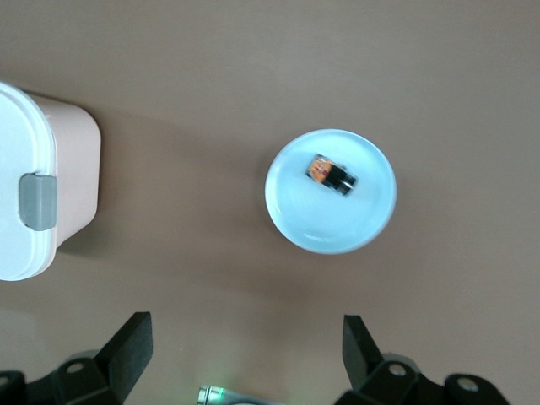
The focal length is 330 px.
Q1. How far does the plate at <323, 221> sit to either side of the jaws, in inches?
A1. It's 4 inches right.

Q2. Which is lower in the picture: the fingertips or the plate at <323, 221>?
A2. In the picture, the fingertips appear lower than the plate at <323, 221>.

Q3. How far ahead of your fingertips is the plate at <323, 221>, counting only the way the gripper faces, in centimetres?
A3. About 34 centimetres, forward only.

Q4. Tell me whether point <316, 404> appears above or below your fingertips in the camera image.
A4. Point <316, 404> appears below the fingertips in the camera image.

